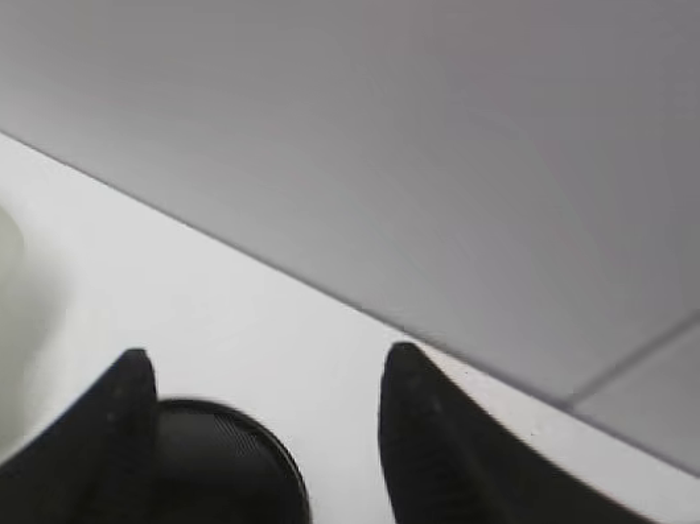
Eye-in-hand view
tool tip to the holder seen at (239, 500)	16.5 cm.
